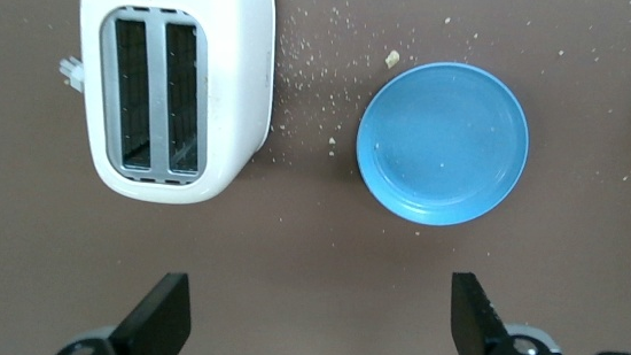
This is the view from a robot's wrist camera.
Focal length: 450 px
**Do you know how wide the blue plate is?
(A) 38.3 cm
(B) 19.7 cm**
B

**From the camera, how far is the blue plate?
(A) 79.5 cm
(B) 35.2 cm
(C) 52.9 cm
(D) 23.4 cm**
C

